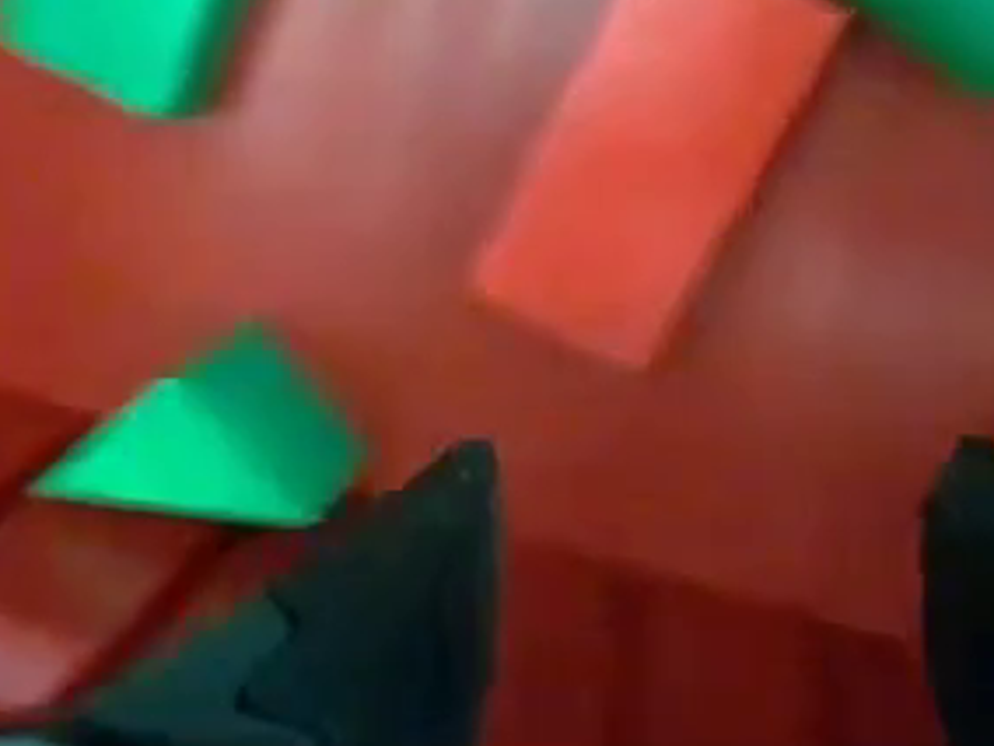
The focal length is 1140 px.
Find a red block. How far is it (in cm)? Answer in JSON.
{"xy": [701, 68], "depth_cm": 15.8}
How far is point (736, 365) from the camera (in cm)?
19.0
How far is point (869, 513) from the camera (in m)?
0.193
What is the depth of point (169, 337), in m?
0.197
